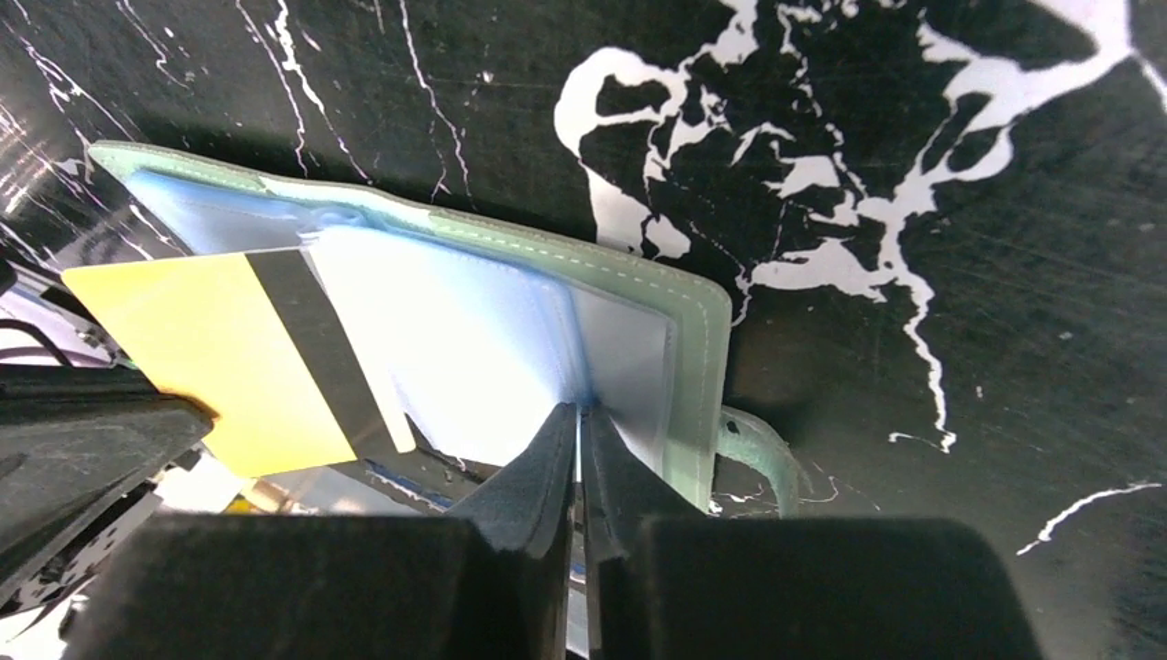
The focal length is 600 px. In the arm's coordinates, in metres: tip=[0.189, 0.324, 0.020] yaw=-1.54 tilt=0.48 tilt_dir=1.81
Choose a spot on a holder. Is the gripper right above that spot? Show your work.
Holder: pixel (454, 323)
Going straight down, the gripper lands at: (587, 393)
Gap right in the picture: about -0.027 m
Gap up in the picture: about 0.026 m
Picture right, in the arm's axes = (cos(yaw), sin(yaw)) = (cos(-1.54), sin(-1.54)) = (0.031, -1.000)
Picture up, in the arm's axes = (-sin(yaw), cos(yaw)) = (1.000, 0.031)
Move = gap right * picture right + gap up * picture up = -0.027 * (0.031, -1.000) + 0.026 * (1.000, 0.031) = (0.025, 0.028) m
New position = tip + move = (0.189, 0.324) + (0.025, 0.028) = (0.214, 0.352) m
Distance to move = sqrt(0.025^2 + 0.028^2) = 0.038 m
Lined up (within 0.02 m)? 0.038 >= 0.02, so no
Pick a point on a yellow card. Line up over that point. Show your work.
Yellow card: pixel (207, 351)
Going straight down, the gripper lands at: (587, 393)
Gap right in the picture: about -0.082 m
Gap up in the picture: about 0.015 m
Picture right, in the arm's axes = (cos(yaw), sin(yaw)) = (cos(-1.54), sin(-1.54)) = (0.031, -1.000)
Picture up, in the arm's axes = (-sin(yaw), cos(yaw)) = (1.000, 0.031)
Move = gap right * picture right + gap up * picture up = -0.082 * (0.031, -1.000) + 0.015 * (1.000, 0.031) = (0.012, 0.082) m
New position = tip + move = (0.189, 0.324) + (0.012, 0.082) = (0.201, 0.406) m
Distance to move = sqrt(0.012^2 + 0.082^2) = 0.083 m
Lined up before the move (within 0.02 m)? 0.083 >= 0.02, so no
